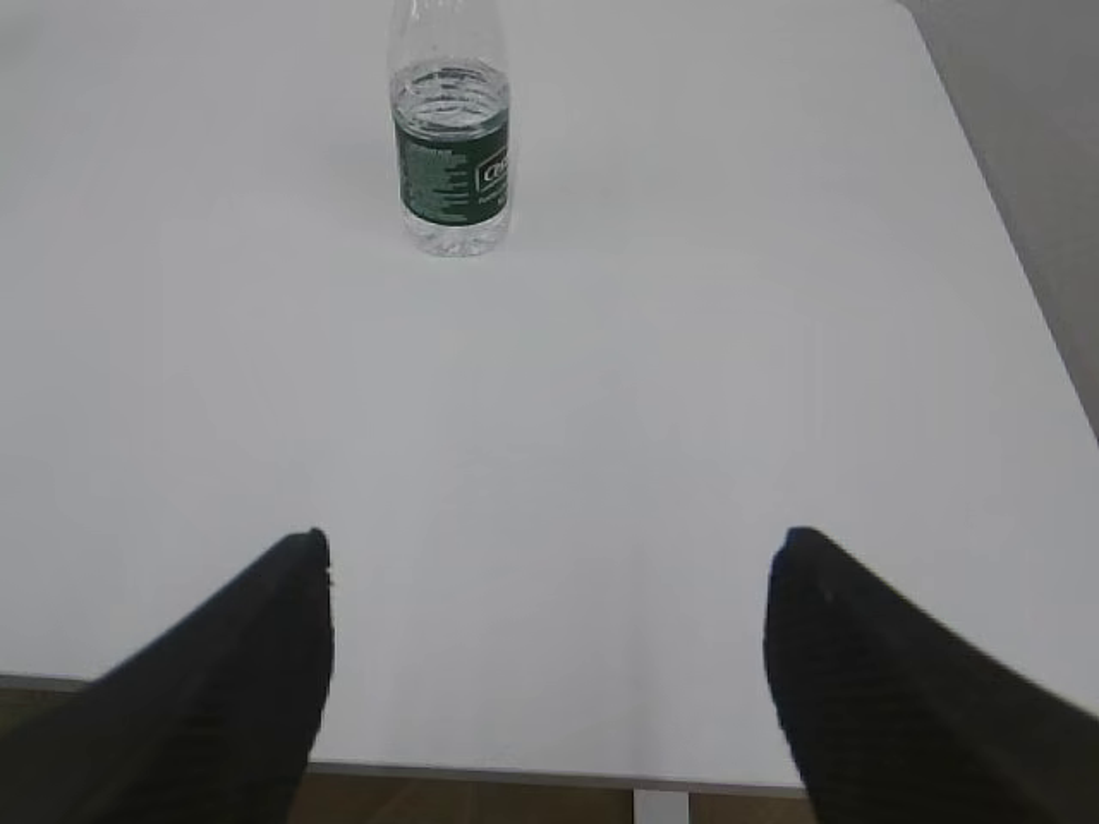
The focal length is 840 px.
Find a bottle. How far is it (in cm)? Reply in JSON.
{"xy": [449, 59], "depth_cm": 39.8}
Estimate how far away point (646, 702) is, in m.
0.324
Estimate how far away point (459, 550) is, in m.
0.359
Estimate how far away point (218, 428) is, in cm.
39.1
